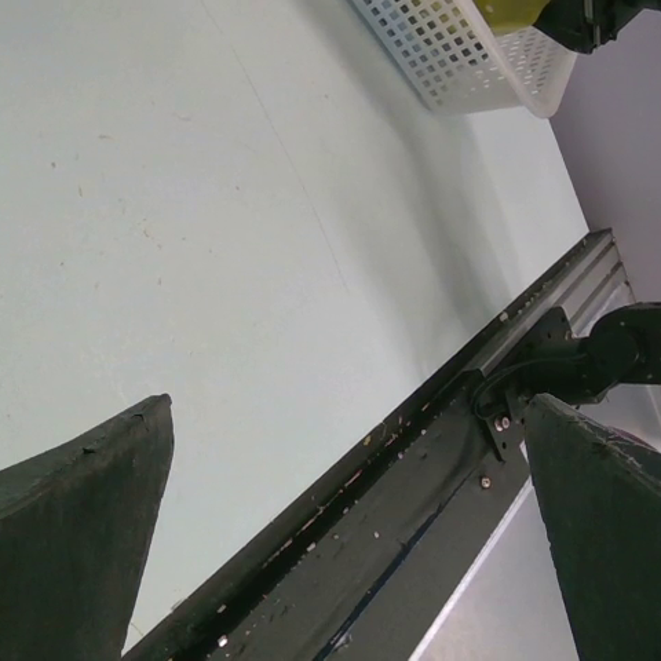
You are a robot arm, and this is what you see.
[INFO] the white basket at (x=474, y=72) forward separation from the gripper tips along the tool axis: 38.4 centimeters
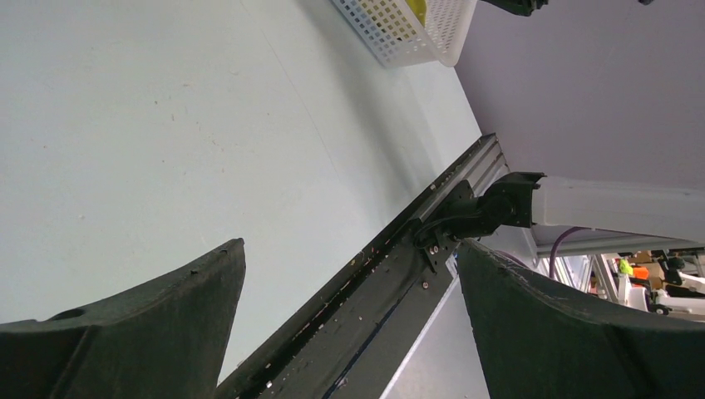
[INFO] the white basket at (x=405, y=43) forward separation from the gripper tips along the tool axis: 40.0 centimeters
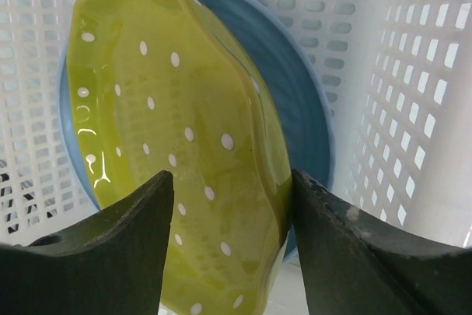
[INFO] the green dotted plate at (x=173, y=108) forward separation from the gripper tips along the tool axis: 3.2 centimeters
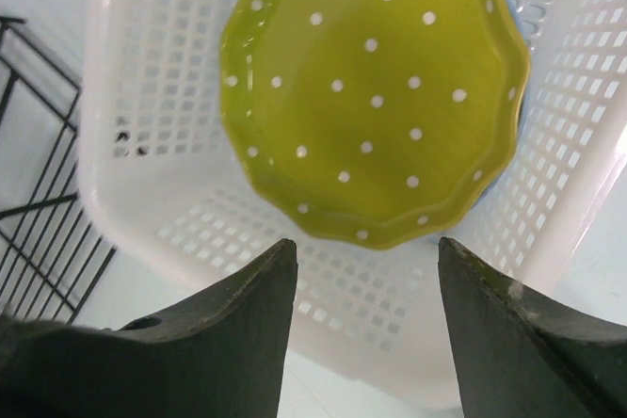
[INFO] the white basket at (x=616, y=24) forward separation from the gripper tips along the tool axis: 9.3 centimeters
